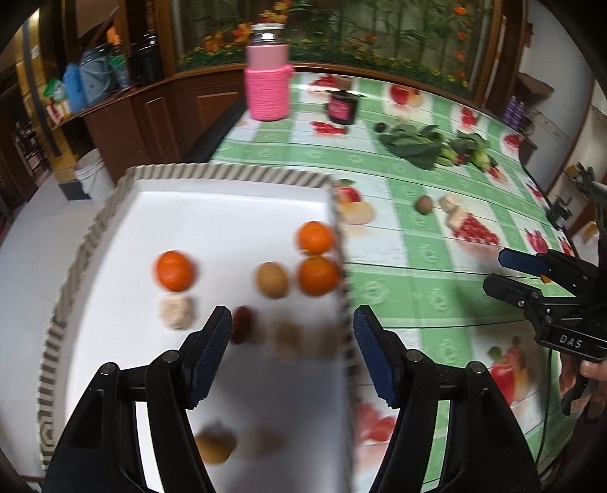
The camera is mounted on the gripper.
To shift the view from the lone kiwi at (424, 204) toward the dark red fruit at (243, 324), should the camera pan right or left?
left
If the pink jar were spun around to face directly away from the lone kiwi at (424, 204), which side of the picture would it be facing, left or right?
left
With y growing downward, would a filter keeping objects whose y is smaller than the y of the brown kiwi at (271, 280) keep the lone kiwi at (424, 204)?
yes
